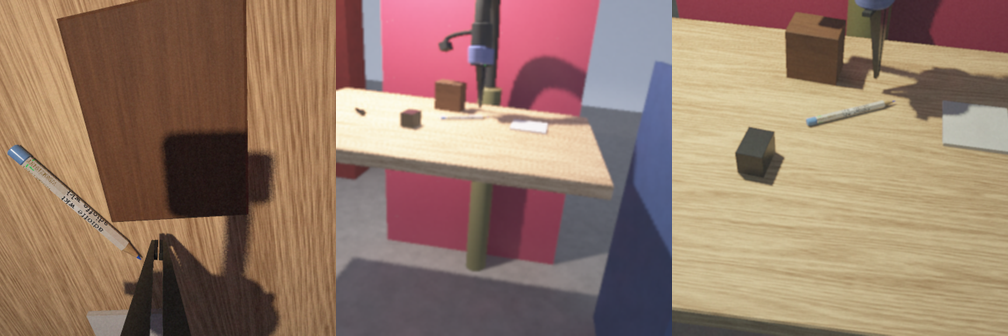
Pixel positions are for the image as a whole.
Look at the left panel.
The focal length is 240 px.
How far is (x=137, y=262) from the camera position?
21.5 cm

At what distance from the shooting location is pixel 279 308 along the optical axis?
0.731 feet

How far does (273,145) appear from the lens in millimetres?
163

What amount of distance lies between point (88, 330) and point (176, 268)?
0.460 ft

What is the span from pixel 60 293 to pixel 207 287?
0.150 metres

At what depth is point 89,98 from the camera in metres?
0.080

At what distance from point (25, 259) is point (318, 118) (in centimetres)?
27.1

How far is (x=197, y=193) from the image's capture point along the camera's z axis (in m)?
0.092

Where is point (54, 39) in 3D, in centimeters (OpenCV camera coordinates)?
(-7.1, -8.0, 14.6)

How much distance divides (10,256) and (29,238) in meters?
0.036

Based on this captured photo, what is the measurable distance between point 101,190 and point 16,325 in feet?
0.732

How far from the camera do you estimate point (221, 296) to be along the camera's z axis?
0.223 metres

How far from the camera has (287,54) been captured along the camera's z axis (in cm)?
14.2

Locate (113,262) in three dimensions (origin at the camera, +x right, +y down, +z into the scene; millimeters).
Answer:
(-51, 87, 218)

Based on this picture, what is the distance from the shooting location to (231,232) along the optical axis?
19.4cm

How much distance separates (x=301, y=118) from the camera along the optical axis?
155 mm

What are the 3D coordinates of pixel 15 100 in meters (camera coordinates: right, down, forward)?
(-0.108, -0.048, 0.164)
